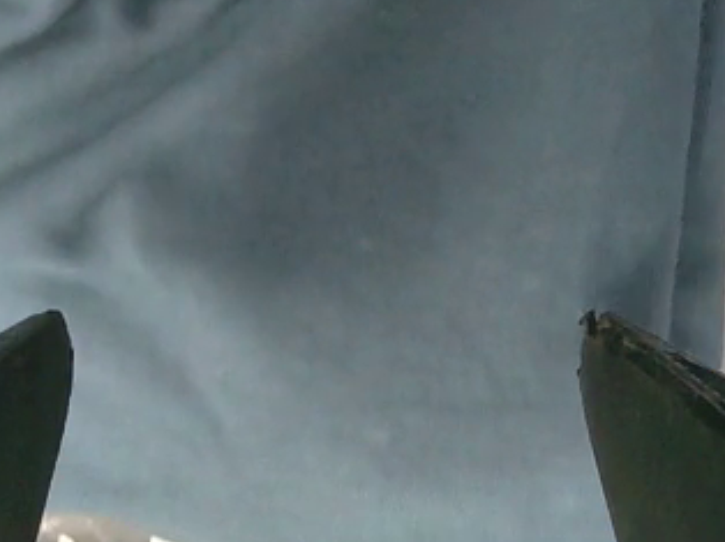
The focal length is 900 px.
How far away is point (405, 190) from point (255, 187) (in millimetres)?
26

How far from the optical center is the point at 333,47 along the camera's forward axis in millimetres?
141

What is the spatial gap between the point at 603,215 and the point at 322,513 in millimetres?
88

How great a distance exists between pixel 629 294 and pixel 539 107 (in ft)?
0.12

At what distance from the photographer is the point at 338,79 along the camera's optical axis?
14.4cm

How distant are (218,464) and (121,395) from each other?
0.081 ft

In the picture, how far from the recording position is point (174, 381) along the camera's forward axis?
17.8 centimetres

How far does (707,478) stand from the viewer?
10.2cm

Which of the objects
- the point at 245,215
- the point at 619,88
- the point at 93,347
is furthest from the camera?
the point at 93,347

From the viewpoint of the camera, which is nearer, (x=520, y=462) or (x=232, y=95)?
(x=232, y=95)

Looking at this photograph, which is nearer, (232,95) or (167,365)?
(232,95)

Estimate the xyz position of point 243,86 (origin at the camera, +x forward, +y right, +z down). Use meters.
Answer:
(0.146, -0.019, -0.030)

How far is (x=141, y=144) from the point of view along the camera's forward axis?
0.501 ft

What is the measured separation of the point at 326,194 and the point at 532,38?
43mm

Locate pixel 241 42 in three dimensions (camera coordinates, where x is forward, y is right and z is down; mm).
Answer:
(142, -19, -37)

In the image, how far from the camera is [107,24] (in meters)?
0.14

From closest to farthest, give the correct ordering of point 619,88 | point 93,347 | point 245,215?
point 619,88
point 245,215
point 93,347

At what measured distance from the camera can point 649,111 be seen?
0.14 metres

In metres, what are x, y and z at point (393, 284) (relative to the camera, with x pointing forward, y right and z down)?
(0.158, 0.005, 0.002)

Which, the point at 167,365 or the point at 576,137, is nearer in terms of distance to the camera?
the point at 576,137

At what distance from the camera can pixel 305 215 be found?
156 mm

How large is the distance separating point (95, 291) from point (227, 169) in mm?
38

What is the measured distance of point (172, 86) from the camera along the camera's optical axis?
14.7 centimetres
